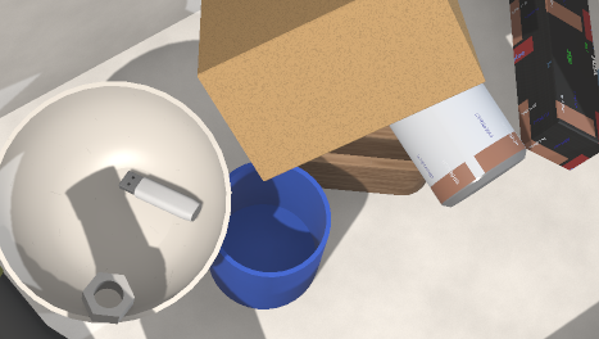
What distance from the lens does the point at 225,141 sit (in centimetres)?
89.1

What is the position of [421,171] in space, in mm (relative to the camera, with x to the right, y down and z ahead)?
(79, 1, 808)

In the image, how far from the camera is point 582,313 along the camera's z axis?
86.7 centimetres

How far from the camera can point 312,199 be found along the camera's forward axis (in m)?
0.817

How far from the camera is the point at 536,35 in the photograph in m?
0.858

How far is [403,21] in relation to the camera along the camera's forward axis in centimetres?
65.8

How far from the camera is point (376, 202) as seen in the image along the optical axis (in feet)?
2.900

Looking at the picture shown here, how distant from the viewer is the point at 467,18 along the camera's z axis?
93.8 centimetres

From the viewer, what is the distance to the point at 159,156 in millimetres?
799

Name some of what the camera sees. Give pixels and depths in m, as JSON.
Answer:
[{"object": "nut", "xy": [108, 283], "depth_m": 0.735}, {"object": "box", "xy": [331, 36], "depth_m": 0.661}]
